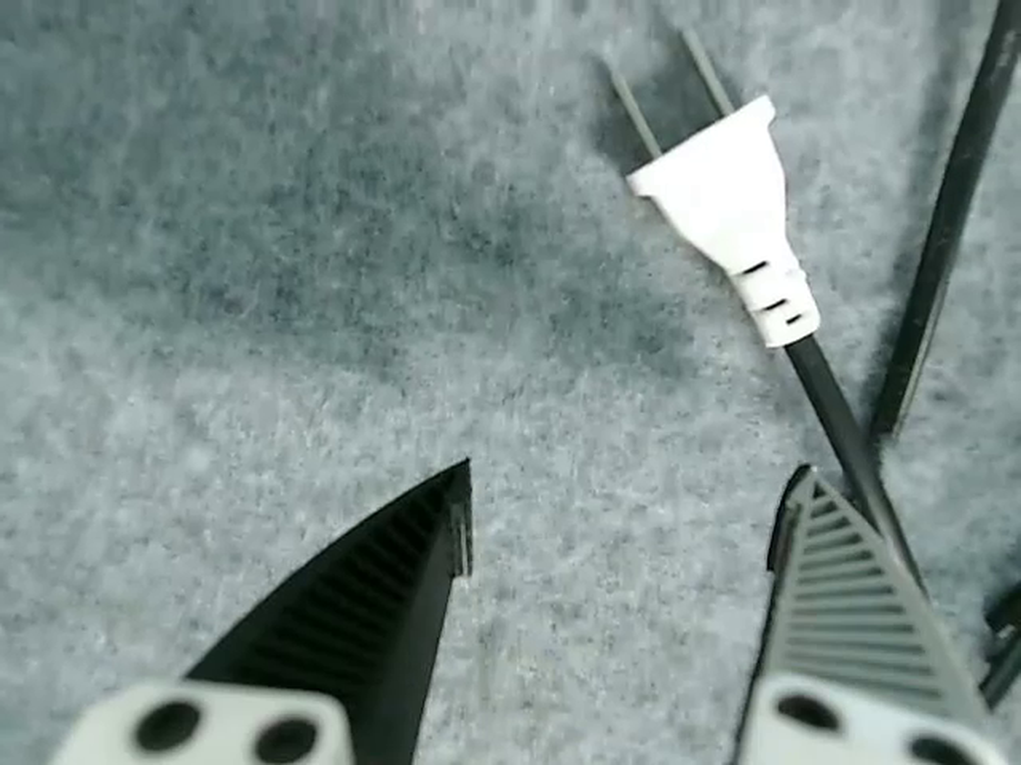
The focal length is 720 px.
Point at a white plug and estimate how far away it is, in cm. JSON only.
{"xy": [718, 187], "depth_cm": 11.4}
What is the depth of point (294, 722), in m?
0.073
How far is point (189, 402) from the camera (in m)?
0.140
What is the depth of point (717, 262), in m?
0.122
